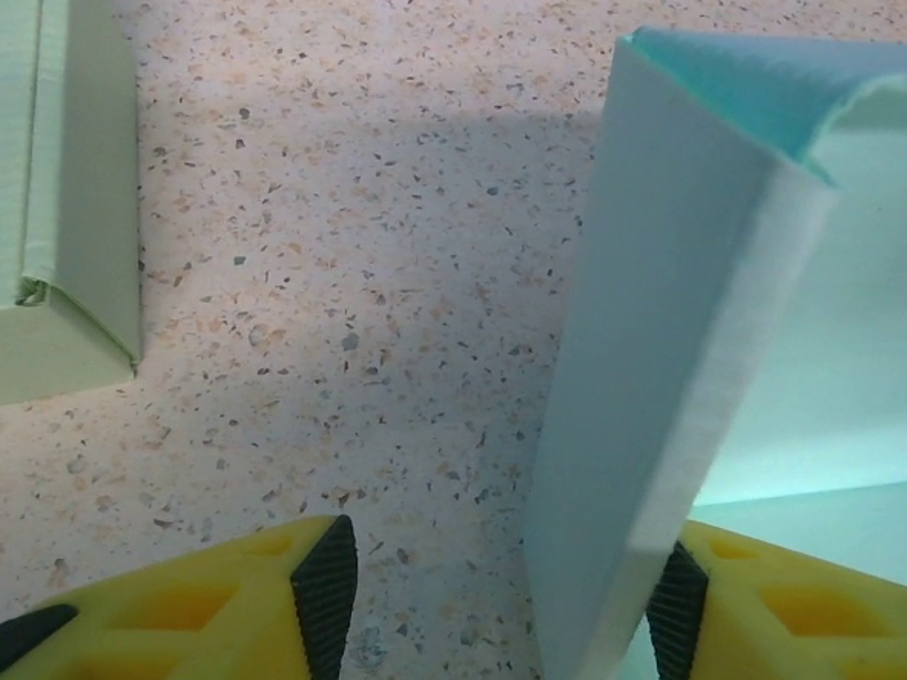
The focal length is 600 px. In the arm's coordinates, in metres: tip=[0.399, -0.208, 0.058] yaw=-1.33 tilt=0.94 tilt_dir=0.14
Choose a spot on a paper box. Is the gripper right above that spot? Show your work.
Paper box: pixel (714, 260)
Spot straight below the gripper: (472, 572)
Error right in the picture ≈ 0.013 m
Error up in the picture ≈ 0.020 m
Picture right, in the arm's axes = (cos(yaw), sin(yaw)) = (cos(-1.33), sin(-1.33)) = (0.238, -0.971)
Picture up, in the arm's axes = (-sin(yaw), cos(yaw)) = (0.971, 0.238)
Move = error right × picture right + error up × picture up = 0.013 × (0.238, -0.971) + 0.020 × (0.971, 0.238) = (0.023, -0.008) m
New position = tip + move = (0.399, -0.208) + (0.023, -0.008) = (0.422, -0.216) m
Distance to move = √(0.023² + (-0.008)²) = 0.024 m
Lined up (within 0.02 m)? 0.024 ≥ 0.02, so no
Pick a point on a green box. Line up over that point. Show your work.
Green box: pixel (69, 275)
Spot straight below the gripper: (472, 572)
Error right in the picture ≈ -0.083 m
Error up in the picture ≈ 0.050 m
Picture right, in the arm's axes = (cos(yaw), sin(yaw)) = (cos(-1.33), sin(-1.33)) = (0.238, -0.971)
Picture up, in the arm's axes = (-sin(yaw), cos(yaw)) = (0.971, 0.238)
Move = error right × picture right + error up × picture up = -0.083 × (0.238, -0.971) + 0.050 × (0.971, 0.238) = (0.029, 0.092) m
New position = tip + move = (0.399, -0.208) + (0.029, 0.092) = (0.428, -0.116) m
Distance to move = √(0.029² + 0.092²) = 0.096 m
Lined up to begin with (within 0.02 m)? 0.096 ≥ 0.02, so no
